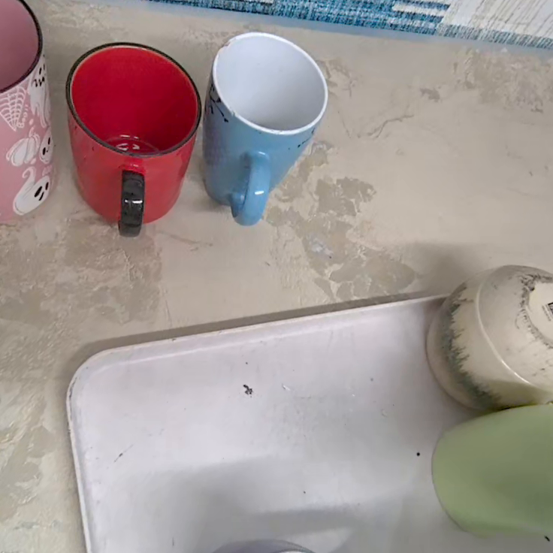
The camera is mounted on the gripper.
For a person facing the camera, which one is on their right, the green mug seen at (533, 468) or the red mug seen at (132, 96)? the red mug
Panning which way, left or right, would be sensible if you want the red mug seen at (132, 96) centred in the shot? left
